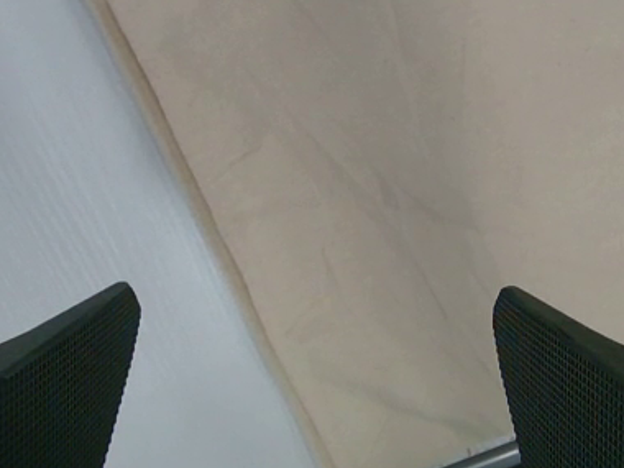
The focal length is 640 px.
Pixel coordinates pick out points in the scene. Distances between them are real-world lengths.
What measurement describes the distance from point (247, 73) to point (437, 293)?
0.460 feet

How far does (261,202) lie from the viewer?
0.294 m

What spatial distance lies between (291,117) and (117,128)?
0.249 feet

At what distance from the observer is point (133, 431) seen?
32.6 centimetres

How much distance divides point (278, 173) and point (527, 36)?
0.419 feet

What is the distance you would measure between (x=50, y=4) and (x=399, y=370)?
0.234m

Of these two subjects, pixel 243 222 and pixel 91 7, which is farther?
pixel 243 222

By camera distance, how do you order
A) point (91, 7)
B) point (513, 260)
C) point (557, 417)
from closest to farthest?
point (557, 417) → point (91, 7) → point (513, 260)

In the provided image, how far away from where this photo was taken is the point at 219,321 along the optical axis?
0.312 m

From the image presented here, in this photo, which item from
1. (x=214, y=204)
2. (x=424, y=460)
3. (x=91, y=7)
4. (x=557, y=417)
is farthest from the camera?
(x=424, y=460)

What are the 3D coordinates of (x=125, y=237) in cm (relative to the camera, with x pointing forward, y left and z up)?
(29.4, 8.5, -0.1)

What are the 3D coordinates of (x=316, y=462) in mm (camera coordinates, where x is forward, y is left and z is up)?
(342, -2, -121)

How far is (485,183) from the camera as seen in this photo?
0.993 ft

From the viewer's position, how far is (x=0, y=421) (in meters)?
0.088

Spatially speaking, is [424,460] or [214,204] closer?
[214,204]

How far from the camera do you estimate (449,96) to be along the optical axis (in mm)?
288

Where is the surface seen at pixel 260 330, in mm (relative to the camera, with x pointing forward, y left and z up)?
(315, 25, -47)

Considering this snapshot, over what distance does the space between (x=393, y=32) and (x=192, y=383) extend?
193mm

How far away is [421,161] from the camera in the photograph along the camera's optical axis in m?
0.296

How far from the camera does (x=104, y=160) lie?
282 mm

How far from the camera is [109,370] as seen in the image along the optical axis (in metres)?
0.132

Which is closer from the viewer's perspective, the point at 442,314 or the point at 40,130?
the point at 40,130

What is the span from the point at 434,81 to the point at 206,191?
11.4 cm
